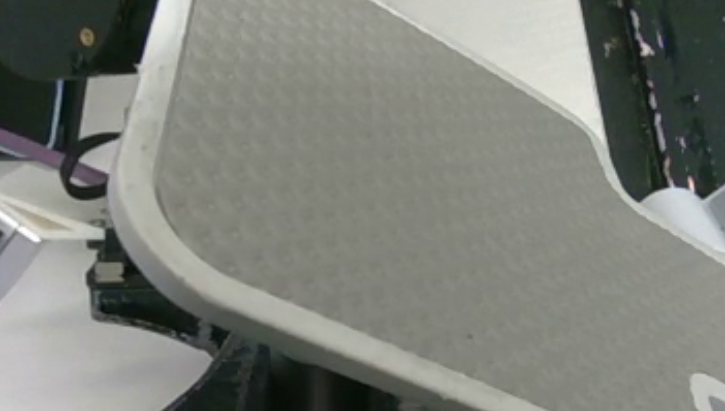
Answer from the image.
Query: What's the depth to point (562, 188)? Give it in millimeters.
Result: 113
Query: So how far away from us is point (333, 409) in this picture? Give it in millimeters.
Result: 107
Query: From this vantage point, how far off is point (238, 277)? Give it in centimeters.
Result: 6.8
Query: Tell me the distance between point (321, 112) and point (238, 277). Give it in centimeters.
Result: 2.8
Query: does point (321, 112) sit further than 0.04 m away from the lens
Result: Yes.
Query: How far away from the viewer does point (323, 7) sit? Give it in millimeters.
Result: 107
